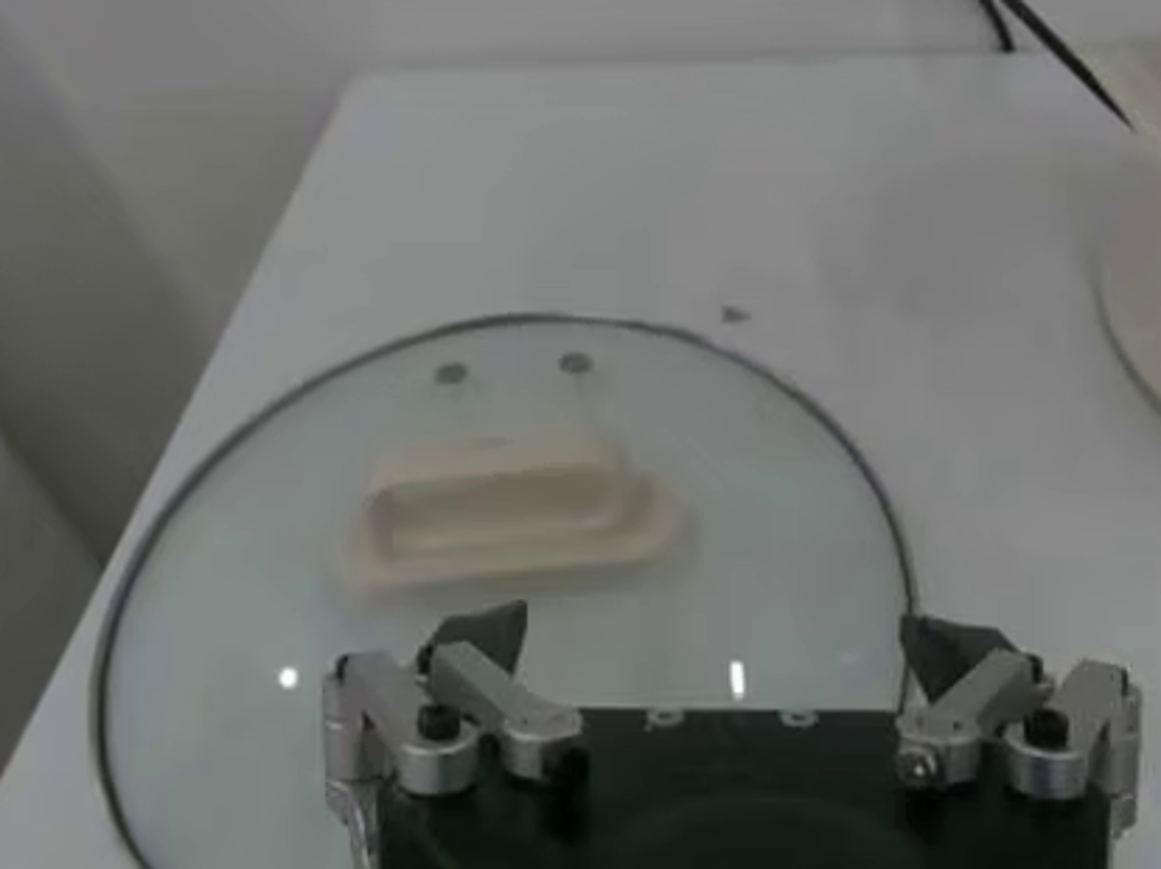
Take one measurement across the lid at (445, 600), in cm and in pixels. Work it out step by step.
Physical size ≈ 28.4 cm
Edge pixels: (99, 732), (848, 447)
Apparent size = √((848 - 99)² + (732 - 447)²) = 801 px
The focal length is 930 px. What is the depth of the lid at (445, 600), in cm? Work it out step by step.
Depth = focal length · physical size / apparent size = 930 · 28.4 / 801 = 33.0 cm
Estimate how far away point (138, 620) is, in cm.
32.4
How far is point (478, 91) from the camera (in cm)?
59.9
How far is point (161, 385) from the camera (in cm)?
80.2
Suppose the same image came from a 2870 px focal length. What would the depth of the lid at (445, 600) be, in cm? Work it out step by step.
Depth = focal length · physical size / apparent size = 2870 · 28.4 / 801 = 101.8 cm
